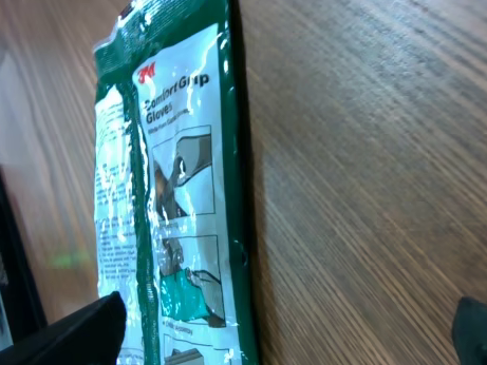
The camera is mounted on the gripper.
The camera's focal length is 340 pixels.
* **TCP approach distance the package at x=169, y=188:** 78 mm
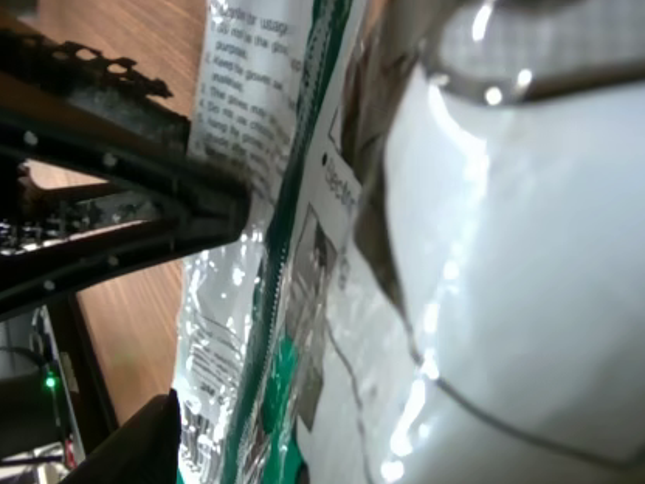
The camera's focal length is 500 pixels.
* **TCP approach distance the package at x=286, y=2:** 38 mm
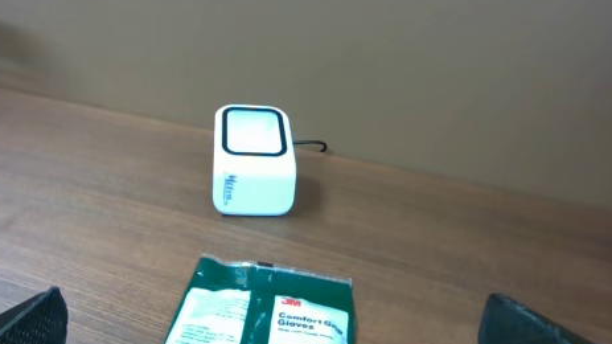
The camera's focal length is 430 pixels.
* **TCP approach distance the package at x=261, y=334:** 156 mm
